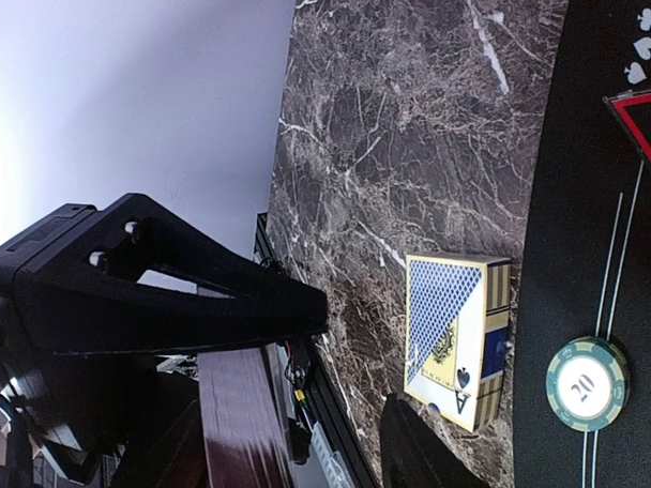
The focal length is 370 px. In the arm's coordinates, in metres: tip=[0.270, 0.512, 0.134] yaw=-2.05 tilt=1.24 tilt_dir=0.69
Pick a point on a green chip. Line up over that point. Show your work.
Green chip: pixel (588, 376)
Going straight down, the gripper lands at: (546, 338)
Error right in the picture ≈ 0.028 m
Error up in the picture ≈ -0.007 m
Picture right, in the arm's axes = (cos(yaw), sin(yaw)) = (cos(-2.05), sin(-2.05)) = (-0.461, -0.887)
Picture up, in the arm's axes = (-sin(yaw), cos(yaw)) = (0.887, -0.461)
Move = error right · picture right + error up · picture up = 0.028 · (-0.461, -0.887) + (-0.007) · (0.887, -0.461) = (-0.019, -0.022) m
New position = tip + move = (0.270, 0.512) + (-0.019, -0.022) = (0.251, 0.490) m
Length of the move = √((-0.019)² + (-0.022)²) = 0.029 m
Already lined up (within 0.02 m)? 0.029 ≥ 0.02, so no
